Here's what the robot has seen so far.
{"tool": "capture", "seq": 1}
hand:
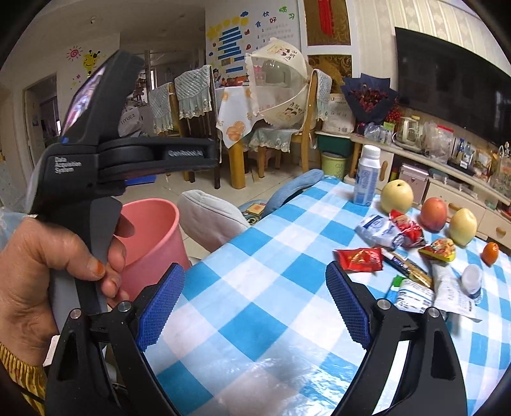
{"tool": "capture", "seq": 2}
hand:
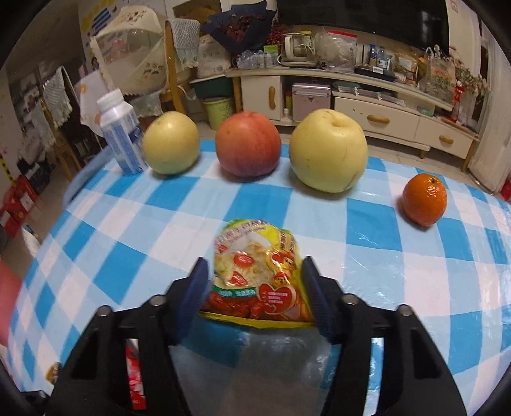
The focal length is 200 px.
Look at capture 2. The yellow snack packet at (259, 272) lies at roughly 10.8 cm from the camera.
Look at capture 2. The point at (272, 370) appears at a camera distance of 9.4 cm.
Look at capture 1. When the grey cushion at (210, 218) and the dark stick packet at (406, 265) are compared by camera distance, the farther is the grey cushion.
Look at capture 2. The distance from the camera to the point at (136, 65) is 82.8 cm.
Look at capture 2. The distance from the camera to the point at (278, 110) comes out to 108.6 cm.
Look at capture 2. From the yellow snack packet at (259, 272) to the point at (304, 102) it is 110.0 cm.
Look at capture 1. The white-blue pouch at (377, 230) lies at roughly 29.3 cm from the camera.
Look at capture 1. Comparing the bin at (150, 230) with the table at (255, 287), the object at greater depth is the bin.
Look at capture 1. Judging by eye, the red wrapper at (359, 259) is 25.0 cm from the camera.
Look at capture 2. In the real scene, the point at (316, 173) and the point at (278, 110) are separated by 109.2 cm, point to point.
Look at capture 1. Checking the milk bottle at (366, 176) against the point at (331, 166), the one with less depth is the milk bottle at (366, 176).
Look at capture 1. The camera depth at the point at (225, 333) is 18.6 cm.
